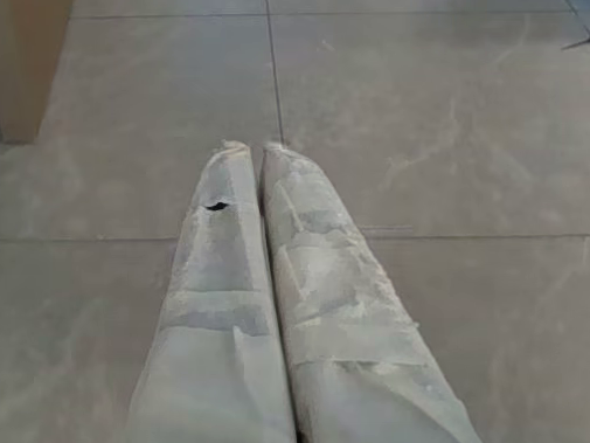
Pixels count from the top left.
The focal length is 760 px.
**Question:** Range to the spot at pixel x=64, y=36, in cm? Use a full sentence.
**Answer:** The range from the camera to the spot at pixel x=64, y=36 is 143.0 centimetres.

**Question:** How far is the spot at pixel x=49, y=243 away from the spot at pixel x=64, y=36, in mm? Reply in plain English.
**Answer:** Straight-line distance, the spot at pixel x=49, y=243 to the spot at pixel x=64, y=36: 551 millimetres.

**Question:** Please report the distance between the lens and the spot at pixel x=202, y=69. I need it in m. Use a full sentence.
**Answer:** Seen from the camera, the spot at pixel x=202, y=69 lies at a depth of 1.389 metres.

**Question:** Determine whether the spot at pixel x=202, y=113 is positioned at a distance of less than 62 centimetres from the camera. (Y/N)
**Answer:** N.

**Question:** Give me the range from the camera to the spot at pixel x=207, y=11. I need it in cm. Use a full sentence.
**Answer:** The estimated depth of the spot at pixel x=207, y=11 from the camera is 153.2 centimetres.

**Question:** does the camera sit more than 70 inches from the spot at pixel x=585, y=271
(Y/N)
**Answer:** N.

